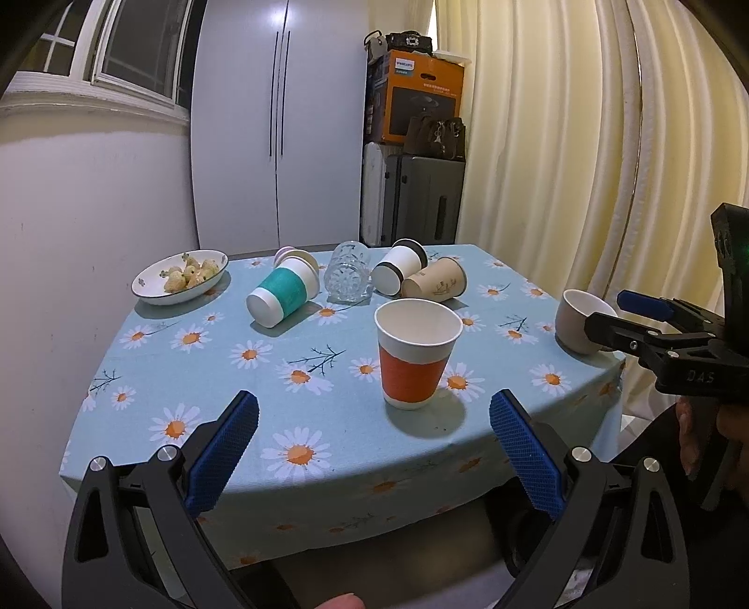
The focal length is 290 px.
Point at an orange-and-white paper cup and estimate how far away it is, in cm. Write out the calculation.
Pixel: (417, 332)
Endpoints: (416, 299), (427, 401)
Size in the image = sqrt((427 - 416)^2 + (401 - 299)^2) = 103 px
Actual size: about 10.0 cm
Distance from the camera = focal length * actual size / size in the image = 290 * 10.0 / 103 = 28.2 cm
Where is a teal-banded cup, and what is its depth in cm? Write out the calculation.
Pixel: (292, 284)
Endpoints: (256, 320), (311, 265)
Size in the image = sqrt((311 - 256)^2 + (320 - 265)^2) = 78 px
Actual size: about 10.9 cm
Distance from the camera = focal length * actual size / size in the image = 290 * 10.9 / 78 = 40.5 cm
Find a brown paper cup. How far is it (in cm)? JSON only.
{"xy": [443, 280], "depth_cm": 42.2}
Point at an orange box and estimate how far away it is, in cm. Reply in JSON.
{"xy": [407, 85], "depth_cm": 111.0}
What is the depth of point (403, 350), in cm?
22.8
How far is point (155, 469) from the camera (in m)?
0.054
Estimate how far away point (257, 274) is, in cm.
51.5
